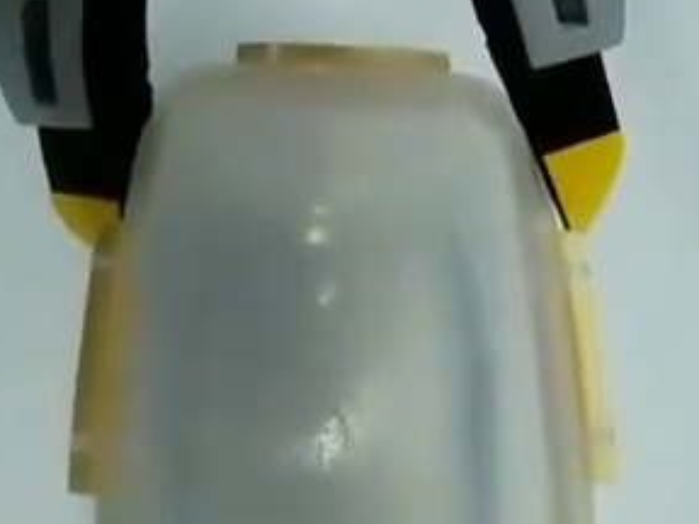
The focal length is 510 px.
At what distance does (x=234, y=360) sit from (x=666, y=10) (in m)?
0.418

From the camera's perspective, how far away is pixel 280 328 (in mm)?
142

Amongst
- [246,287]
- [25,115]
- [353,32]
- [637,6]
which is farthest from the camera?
[637,6]

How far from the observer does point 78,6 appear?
75 millimetres

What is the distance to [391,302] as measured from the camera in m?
0.146

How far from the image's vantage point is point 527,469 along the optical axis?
12.7cm

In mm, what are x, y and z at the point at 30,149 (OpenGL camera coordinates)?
(-151, 60, -209)

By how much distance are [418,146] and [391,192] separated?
19mm

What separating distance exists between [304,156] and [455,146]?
0.048m

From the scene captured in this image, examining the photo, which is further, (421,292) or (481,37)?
(481,37)

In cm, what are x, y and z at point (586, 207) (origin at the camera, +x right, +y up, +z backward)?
(5.6, 1.5, -11.4)

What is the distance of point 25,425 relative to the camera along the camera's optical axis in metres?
0.157

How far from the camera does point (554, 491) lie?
123 millimetres

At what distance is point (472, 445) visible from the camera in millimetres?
131

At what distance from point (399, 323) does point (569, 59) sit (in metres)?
0.086

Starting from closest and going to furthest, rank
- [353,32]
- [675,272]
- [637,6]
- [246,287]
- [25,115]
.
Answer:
[25,115], [246,287], [675,272], [353,32], [637,6]

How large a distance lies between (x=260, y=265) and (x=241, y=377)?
0.106ft

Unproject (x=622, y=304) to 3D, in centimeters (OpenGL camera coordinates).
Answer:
(11.8, -1.5, -20.0)

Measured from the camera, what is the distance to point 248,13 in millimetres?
257

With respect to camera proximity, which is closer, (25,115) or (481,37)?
(25,115)

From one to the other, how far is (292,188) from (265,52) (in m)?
0.048

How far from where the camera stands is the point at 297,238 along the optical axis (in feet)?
0.491

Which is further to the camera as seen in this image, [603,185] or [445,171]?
[445,171]
